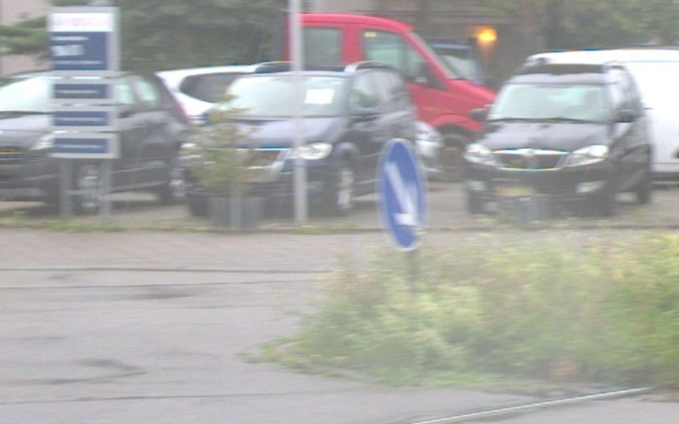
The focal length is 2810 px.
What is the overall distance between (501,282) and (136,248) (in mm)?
11058

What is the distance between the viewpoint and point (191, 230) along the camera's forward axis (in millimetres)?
27540

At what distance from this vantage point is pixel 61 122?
30.1m

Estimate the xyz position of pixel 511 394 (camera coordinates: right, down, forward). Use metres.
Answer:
(0.81, 0.86, 13.28)

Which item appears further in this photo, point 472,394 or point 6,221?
point 6,221

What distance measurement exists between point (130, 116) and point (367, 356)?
46.8 ft

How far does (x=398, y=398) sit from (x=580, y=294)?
2073mm

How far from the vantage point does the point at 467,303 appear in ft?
46.7

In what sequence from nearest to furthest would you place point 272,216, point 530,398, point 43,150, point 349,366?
point 530,398, point 349,366, point 272,216, point 43,150

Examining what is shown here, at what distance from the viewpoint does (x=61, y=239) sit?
26496mm

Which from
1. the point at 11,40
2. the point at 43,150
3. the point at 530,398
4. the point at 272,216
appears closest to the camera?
the point at 530,398

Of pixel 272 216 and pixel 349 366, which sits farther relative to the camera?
pixel 272 216

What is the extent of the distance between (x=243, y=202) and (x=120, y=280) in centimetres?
705

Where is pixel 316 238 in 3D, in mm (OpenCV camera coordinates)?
(-211, 246, 26594)

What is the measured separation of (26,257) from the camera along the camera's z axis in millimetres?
24542

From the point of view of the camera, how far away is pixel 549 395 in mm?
13354

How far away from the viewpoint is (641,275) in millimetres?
15255

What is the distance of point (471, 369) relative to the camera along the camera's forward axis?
1403cm

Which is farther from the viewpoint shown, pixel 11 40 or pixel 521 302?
pixel 11 40

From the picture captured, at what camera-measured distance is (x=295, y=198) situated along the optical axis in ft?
96.0

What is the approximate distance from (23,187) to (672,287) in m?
15.6

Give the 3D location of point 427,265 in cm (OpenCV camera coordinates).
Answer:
(47, 28, 1501)

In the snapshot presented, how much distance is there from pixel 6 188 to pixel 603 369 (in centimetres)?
1691
